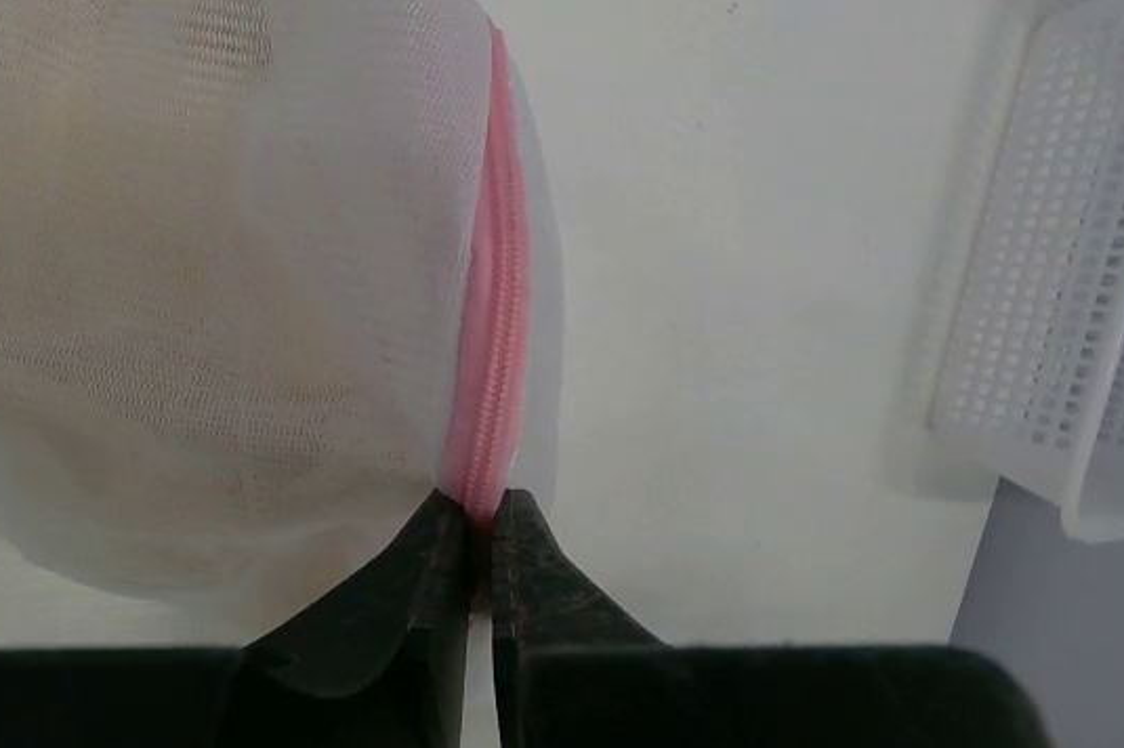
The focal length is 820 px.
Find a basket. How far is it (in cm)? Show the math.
Location: (1062, 364)
Edge pixels: (1056, 15), (1056, 503)
Size in the image = 503 − 15 = 488 px
True size ≈ 29.9 cm
Distance from the camera = focal length × true size / size in the image = 820 × 29.9 / 488 = 50.2 cm
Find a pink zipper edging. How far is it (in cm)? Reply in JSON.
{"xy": [492, 354], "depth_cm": 13.0}
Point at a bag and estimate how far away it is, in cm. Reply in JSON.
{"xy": [206, 248], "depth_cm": 22.2}
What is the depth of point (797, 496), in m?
0.472
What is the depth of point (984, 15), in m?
0.476
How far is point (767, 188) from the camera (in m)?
0.389
